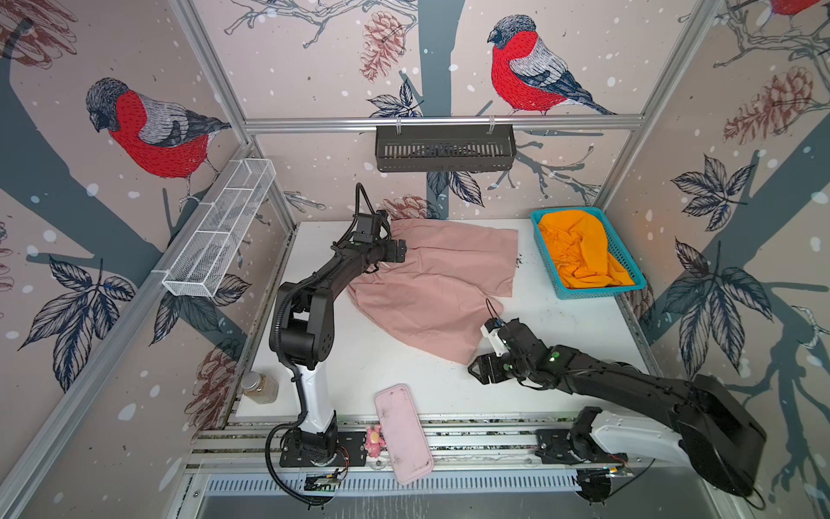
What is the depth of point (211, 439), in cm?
77.5
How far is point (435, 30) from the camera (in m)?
0.801
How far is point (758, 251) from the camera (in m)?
0.620
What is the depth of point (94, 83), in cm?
55.4
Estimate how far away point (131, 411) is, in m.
0.602
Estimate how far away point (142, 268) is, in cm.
64.1
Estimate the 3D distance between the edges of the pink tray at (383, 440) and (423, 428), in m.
0.096
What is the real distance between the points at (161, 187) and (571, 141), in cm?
112.8
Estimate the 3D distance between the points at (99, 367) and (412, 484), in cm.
63.4
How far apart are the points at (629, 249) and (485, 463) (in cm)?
76.9
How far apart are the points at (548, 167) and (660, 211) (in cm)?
36.2
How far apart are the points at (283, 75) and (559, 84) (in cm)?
77.2
